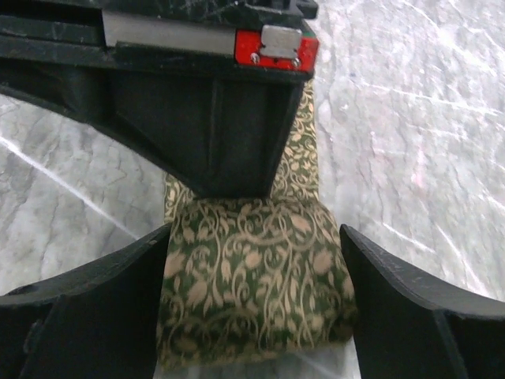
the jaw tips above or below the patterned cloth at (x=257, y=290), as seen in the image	above
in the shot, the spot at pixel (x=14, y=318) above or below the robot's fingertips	below
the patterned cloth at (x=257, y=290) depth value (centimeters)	10.4
